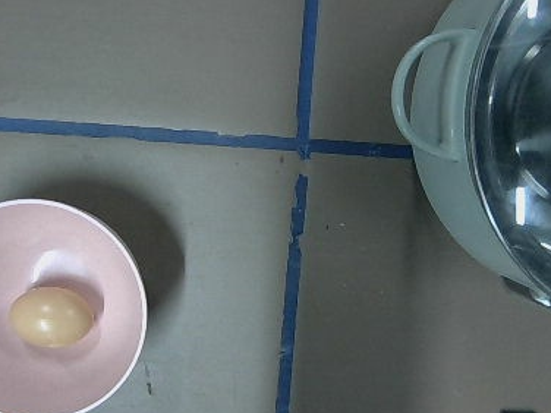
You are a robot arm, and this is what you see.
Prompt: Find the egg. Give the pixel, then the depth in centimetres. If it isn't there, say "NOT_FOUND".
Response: column 50, row 315, 47.0 cm

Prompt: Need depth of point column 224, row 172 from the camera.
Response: 49.9 cm

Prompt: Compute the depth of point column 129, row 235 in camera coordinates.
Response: 50.3 cm

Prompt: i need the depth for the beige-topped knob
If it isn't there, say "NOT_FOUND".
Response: NOT_FOUND

